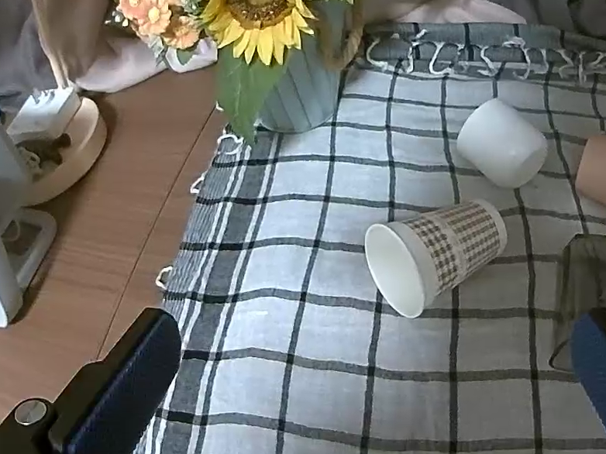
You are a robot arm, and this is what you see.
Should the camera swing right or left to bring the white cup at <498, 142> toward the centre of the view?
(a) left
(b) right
b
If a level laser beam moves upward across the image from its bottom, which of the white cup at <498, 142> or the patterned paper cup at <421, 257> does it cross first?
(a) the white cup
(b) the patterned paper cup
b
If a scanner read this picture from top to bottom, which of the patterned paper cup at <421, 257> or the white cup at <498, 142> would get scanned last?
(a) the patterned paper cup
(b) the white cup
a
